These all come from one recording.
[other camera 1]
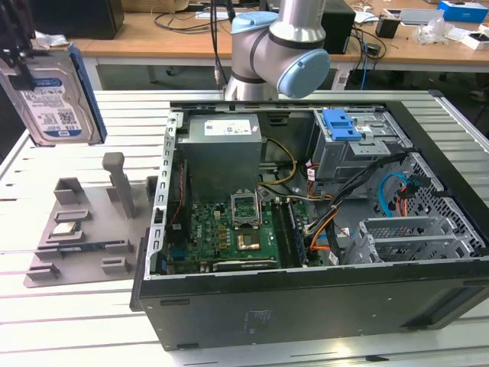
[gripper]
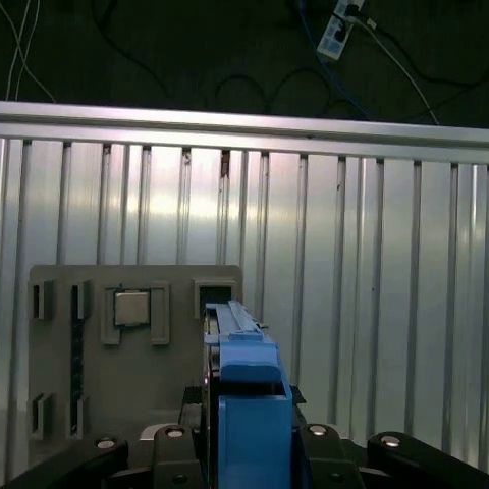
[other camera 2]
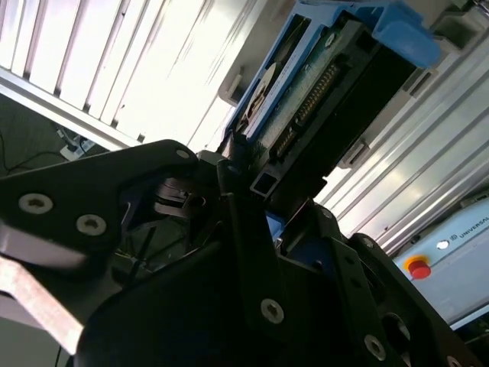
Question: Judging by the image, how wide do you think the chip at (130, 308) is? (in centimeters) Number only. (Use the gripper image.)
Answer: 3.3

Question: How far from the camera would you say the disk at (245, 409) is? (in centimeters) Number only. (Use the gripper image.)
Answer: 11.3

